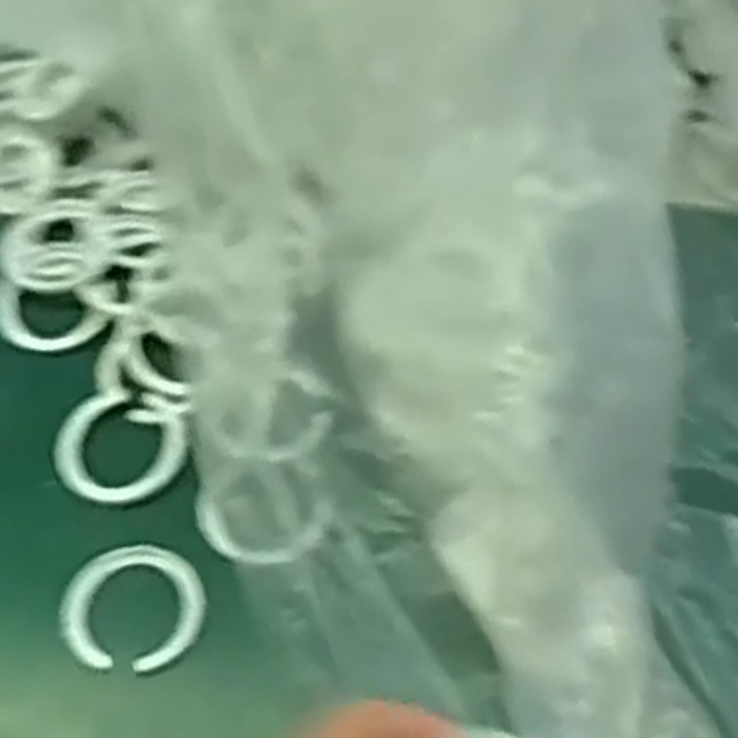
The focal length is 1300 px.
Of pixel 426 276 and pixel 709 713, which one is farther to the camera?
pixel 426 276

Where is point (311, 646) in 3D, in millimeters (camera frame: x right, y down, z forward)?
(-20, 100, 468)

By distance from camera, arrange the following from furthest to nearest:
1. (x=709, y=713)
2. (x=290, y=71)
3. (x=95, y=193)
(x=95, y=193), (x=290, y=71), (x=709, y=713)

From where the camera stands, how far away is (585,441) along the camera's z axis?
0.512m

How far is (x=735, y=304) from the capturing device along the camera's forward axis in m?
0.569

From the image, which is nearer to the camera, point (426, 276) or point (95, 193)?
point (426, 276)

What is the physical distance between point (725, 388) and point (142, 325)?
0.251 meters

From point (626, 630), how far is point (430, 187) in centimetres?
19.2

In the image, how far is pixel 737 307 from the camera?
0.568 metres

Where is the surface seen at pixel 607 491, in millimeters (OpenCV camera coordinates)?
(94, 48, 509)

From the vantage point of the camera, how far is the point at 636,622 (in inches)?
19.07

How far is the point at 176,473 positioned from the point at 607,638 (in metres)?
0.186

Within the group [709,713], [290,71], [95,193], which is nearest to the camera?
[709,713]

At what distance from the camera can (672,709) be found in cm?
46.6

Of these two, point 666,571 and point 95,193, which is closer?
point 666,571

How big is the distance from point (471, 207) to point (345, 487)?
124 millimetres

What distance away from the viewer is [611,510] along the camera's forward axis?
1.666ft

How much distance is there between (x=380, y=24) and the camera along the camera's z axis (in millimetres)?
525

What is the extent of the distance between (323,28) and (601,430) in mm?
194

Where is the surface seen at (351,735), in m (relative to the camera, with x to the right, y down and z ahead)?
(-0.005, 0.098, 0.348)

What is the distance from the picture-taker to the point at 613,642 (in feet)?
1.572

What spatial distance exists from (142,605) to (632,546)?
0.632ft

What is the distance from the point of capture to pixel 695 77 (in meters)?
0.625
